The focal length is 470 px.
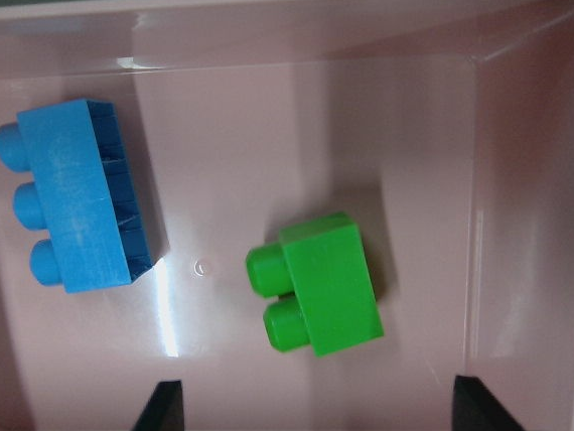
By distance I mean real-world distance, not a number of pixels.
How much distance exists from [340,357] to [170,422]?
166 mm

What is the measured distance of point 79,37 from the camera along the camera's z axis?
0.181 m

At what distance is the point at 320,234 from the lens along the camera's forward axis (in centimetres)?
23.5

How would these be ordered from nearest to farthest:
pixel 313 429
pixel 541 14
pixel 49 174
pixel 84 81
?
pixel 541 14, pixel 49 174, pixel 84 81, pixel 313 429

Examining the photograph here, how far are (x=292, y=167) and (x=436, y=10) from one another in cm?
11.5

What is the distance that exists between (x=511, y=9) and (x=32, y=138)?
217 millimetres

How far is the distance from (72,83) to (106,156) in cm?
5.2

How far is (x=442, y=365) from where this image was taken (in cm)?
27.8

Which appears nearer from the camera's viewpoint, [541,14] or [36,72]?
[541,14]

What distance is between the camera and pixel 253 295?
0.274 m

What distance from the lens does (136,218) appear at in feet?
0.838

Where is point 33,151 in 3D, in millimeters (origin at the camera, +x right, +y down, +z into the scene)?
(-126, -32, 231)

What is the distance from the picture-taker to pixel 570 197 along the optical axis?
6.71 inches

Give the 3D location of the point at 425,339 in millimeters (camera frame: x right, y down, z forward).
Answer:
(81, 73, 275)

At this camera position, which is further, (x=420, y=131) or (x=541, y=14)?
(x=420, y=131)

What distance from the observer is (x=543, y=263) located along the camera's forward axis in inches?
7.54

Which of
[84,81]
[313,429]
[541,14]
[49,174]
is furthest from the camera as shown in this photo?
[313,429]

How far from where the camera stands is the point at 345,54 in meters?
0.237

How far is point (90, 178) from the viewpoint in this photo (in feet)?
0.761

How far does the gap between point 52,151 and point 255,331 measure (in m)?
0.148

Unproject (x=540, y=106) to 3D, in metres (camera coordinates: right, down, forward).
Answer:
(0.102, -0.044, 0.189)

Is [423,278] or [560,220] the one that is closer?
[560,220]

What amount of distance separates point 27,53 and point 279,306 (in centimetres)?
16.8
